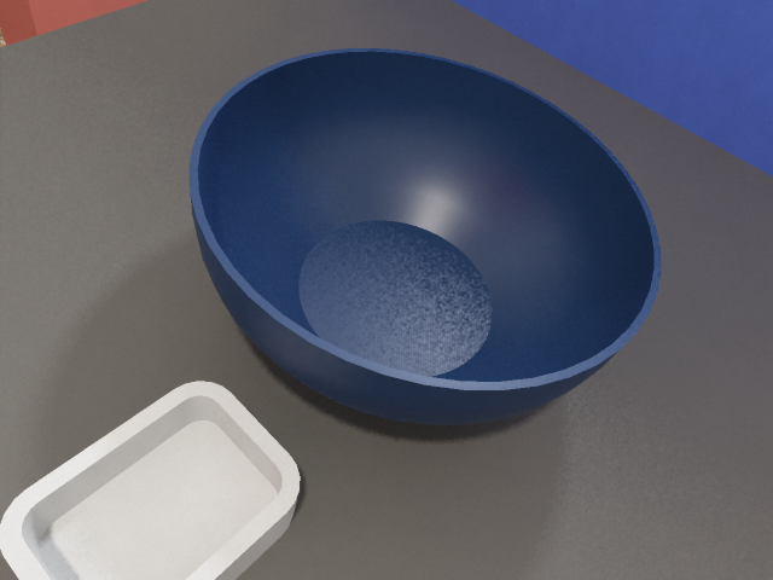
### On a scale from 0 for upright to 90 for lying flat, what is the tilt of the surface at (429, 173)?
47 deg

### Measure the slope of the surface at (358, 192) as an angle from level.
35 deg

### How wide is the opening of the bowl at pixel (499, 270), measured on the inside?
24 centimetres

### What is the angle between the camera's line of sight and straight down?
40 deg

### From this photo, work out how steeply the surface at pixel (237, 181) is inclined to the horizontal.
65 deg

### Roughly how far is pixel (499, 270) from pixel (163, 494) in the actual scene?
25 centimetres

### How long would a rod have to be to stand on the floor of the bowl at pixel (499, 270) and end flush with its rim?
10 centimetres

